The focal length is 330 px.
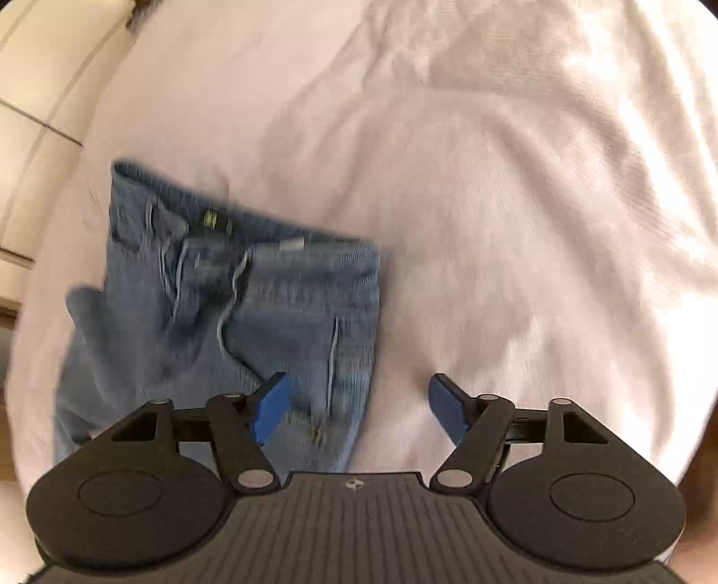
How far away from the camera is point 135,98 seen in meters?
0.341

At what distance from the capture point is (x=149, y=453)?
0.189 feet

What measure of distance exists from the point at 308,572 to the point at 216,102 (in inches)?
14.61

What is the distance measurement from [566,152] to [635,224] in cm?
5.9

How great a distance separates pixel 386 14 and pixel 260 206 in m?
0.240

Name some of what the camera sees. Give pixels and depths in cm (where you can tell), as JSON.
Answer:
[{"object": "pale wall panel", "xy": [40, 90]}, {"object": "jeans", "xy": [234, 296]}, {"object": "bedspread", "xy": [515, 202], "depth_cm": 16.6}]

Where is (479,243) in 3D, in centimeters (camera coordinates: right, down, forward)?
(6.6, -3.1, 17.3)

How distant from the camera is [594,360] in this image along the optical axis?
0.440 feet

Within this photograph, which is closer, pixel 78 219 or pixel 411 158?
pixel 411 158

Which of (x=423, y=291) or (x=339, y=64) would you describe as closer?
(x=423, y=291)

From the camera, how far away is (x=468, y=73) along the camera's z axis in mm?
197

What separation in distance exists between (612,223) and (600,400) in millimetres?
93

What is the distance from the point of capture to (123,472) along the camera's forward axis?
0.163 ft

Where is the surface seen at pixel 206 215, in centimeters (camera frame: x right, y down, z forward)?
(-13.4, -7.7, 27.3)

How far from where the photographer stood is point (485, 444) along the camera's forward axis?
0.068 metres

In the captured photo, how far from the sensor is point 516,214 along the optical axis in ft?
0.542

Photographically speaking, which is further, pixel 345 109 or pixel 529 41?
pixel 345 109

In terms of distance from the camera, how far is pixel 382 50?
0.251m
